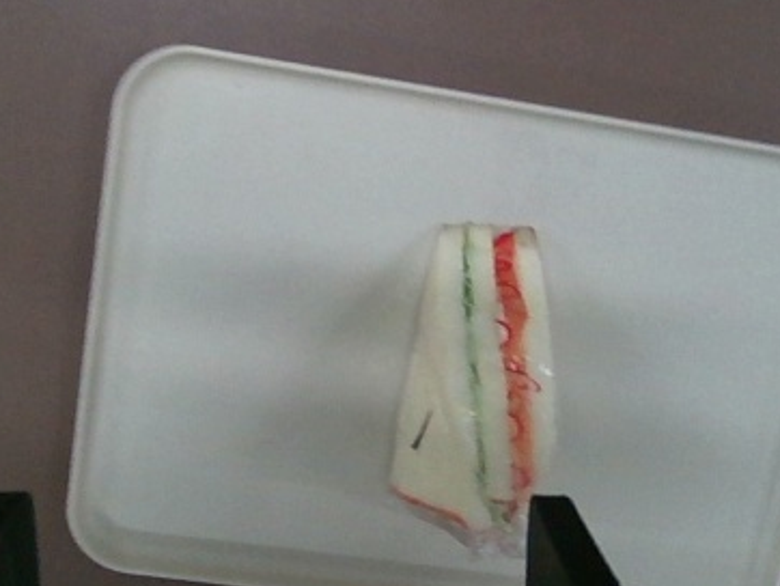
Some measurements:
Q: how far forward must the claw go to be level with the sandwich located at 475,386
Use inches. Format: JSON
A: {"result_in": 9.5}
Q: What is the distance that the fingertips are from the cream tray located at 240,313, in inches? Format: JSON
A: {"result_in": 9.9}
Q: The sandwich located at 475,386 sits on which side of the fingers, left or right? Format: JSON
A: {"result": "right"}
